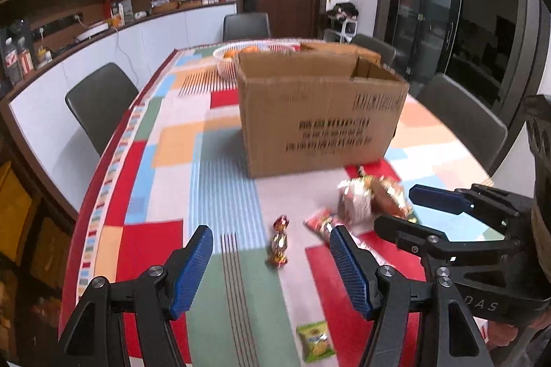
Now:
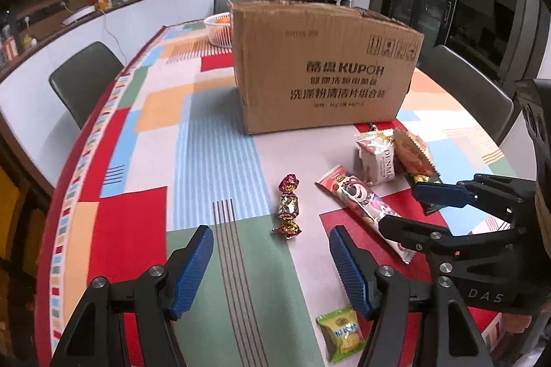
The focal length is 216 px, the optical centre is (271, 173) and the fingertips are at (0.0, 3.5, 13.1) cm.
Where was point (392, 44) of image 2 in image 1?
[377, 99]
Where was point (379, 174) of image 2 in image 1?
[357, 216]
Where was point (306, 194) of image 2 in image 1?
[294, 232]
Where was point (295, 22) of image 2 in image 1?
[288, 90]
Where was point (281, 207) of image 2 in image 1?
[274, 242]
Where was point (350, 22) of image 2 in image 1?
[337, 86]
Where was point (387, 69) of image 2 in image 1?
[373, 120]
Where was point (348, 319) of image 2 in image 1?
[320, 329]
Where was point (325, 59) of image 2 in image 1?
[315, 117]
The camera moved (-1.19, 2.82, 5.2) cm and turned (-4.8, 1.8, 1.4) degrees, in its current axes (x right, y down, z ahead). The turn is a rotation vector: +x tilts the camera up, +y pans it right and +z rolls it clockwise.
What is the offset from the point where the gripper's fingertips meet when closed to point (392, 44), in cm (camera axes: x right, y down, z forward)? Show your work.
Match in image 1: (377, 99)
Lens distortion: too large to triangulate
Depth ≈ 18.5 cm
Right of the camera ≈ 13.9 cm
Down from the camera ≈ -14.8 cm
Offset = (right, down, depth) - fingertips = (13.9, -14.8, 18.5) - (0.0, 3.5, 13.1) = (13.9, -18.3, 5.4) cm
Between the fingers? no
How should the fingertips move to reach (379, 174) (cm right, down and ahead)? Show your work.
Match in image 1: (357, 216)
Lens distortion: too large to triangulate
Depth ≈ 19.9 cm
Right of the camera ≈ 11.0 cm
Down from the camera ≈ 0.1 cm
Offset = (right, down, depth) - fingertips = (11.0, 0.1, 19.9) - (0.0, 3.5, 13.1) = (11.0, -3.4, 6.8) cm
Between the fingers? no
